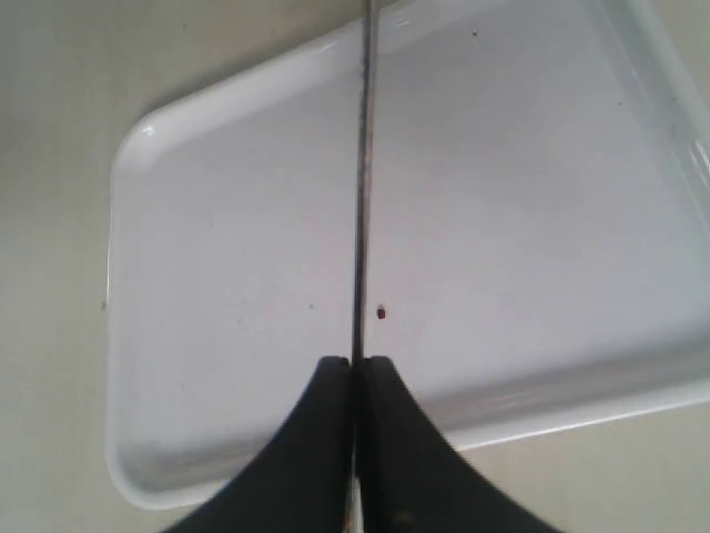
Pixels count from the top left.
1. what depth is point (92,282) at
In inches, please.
11.3
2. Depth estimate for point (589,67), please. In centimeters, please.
22.0
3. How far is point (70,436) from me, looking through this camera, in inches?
10.2
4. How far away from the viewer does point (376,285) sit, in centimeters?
22.3
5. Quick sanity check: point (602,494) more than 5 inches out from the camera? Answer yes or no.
yes
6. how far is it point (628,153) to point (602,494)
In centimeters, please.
11.8
